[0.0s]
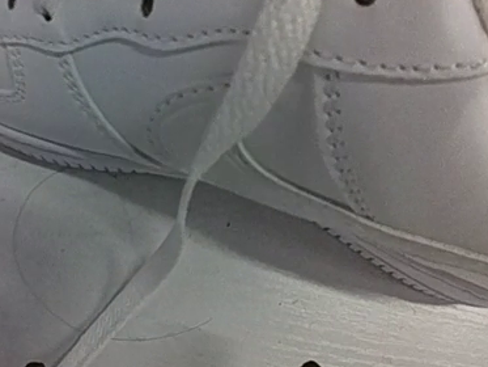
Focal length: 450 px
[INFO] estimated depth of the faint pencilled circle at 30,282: 14.6 cm
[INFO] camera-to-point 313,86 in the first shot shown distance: 6.6 cm
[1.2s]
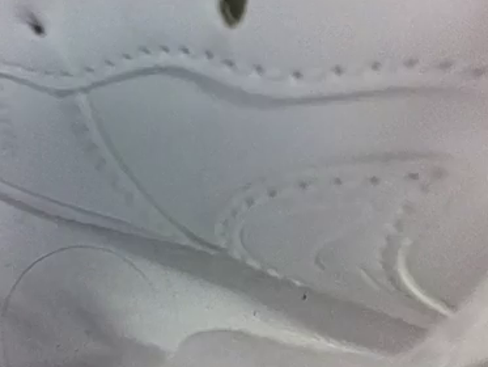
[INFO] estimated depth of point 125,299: 11.6 cm
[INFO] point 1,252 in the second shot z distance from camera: 11.7 cm
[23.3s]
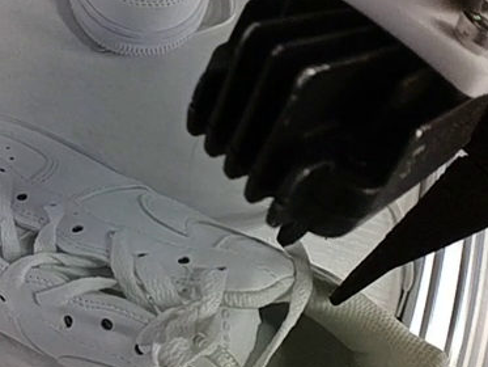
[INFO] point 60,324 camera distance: 13.3 cm
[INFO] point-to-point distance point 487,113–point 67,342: 14.7 cm
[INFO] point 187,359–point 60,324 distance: 4.5 cm
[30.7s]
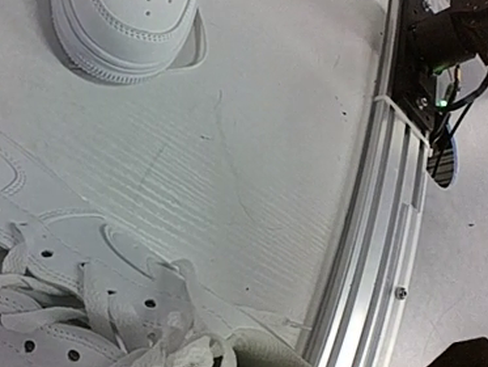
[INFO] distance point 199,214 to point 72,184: 8.3 cm
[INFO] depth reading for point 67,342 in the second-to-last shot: 13.6 cm
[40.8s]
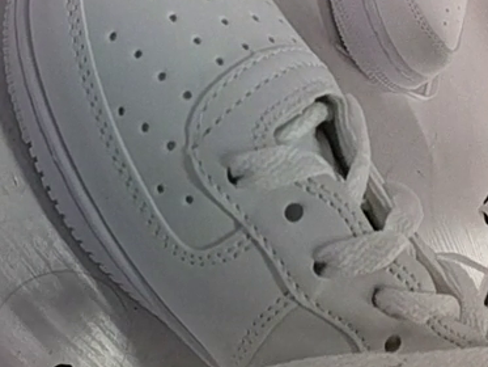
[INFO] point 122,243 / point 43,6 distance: 6.4 cm
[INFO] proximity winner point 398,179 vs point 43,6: point 43,6
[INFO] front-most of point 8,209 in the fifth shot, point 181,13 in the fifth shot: point 181,13 in the fifth shot
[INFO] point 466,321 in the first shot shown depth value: 15.6 cm
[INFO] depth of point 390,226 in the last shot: 10.4 cm
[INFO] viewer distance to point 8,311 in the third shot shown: 13.5 cm
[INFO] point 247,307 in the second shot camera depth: 11.6 cm
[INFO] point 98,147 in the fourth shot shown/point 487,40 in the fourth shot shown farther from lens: point 487,40 in the fourth shot shown
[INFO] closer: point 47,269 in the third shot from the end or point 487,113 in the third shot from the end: point 487,113 in the third shot from the end
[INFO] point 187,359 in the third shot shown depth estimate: 12.2 cm
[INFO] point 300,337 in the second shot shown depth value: 11.5 cm
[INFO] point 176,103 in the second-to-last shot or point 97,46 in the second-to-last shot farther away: point 176,103 in the second-to-last shot
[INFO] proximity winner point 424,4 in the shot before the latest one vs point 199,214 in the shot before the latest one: point 199,214 in the shot before the latest one
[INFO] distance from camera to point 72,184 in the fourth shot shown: 22.7 cm
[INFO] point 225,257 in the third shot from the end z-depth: 14.5 cm
